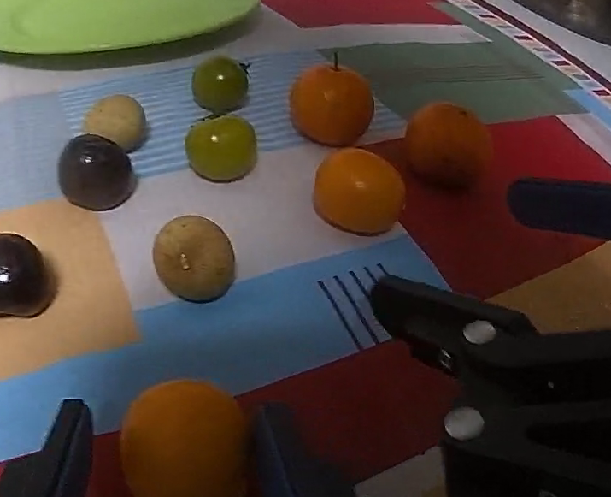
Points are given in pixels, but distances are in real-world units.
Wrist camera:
Calculate the distance from point (333, 8) to point (557, 296). Answer in a sentence. -> The segment joining point (333, 8) and point (557, 296) has a length of 303 millimetres.
Calculate the distance from point (44, 145) to point (206, 416). Answer in a sentence. -> The segment joining point (44, 145) and point (206, 416) has a length of 172 millimetres.
Calculate the distance from point (314, 217) to point (135, 445). Answer in a sentence. -> The segment joining point (314, 217) and point (135, 445) has a length of 123 millimetres.
Does point (557, 296) appear closer to the camera than point (333, 8) in this picture? -> Yes
the depth at point (44, 145)? Tell me briefly. -> The distance from the camera to point (44, 145) is 220 millimetres.
camera-to-point (314, 217) minus camera-to-point (27, 302)? Answer in a sentence. -> Along the depth axis, point (314, 217) lies beyond point (27, 302) by 64 millimetres.
